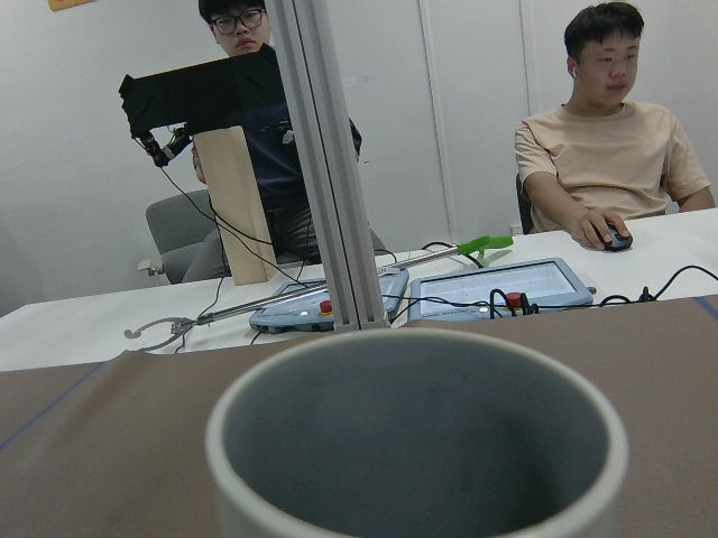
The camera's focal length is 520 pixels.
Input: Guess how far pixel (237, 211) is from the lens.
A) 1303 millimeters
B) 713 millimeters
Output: A) 1303 millimeters
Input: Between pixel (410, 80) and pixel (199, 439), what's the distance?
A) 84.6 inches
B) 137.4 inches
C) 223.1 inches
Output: A) 84.6 inches
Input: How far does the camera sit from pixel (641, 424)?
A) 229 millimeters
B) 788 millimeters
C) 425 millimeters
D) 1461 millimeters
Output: C) 425 millimeters
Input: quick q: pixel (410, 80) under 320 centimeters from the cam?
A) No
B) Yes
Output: B) Yes
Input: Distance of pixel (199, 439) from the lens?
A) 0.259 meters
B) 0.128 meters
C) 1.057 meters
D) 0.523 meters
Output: D) 0.523 meters
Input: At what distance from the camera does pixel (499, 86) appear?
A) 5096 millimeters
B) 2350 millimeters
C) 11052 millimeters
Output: B) 2350 millimeters
